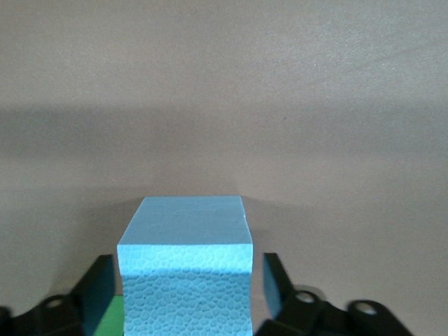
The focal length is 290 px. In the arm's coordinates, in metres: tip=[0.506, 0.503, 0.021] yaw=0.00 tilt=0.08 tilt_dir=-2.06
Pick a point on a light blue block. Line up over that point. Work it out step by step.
Light blue block: at (185, 247)
Spot straight below the gripper: (188, 262)
Error right in the image: about 0.003 m
Error up in the image: about 0.029 m
Image right, in the arm's axes = (cos(yaw), sin(yaw)) = (cos(0.00), sin(0.00)) = (1.000, 0.000)
Image up, in the arm's axes = (-sin(yaw), cos(yaw)) = (0.000, 1.000)
Move = error right * image right + error up * image up = 0.003 * (1.000, 0.000) + 0.029 * (0.000, 1.000) = (0.003, 0.029) m
Goal = tip + move = (0.506, 0.503) + (0.003, 0.029) = (0.509, 0.532) m
Length of the move = sqrt(0.003^2 + 0.029^2) = 0.029 m
Lined up before moving (within 0.02 m)? 0.029 >= 0.02, so no
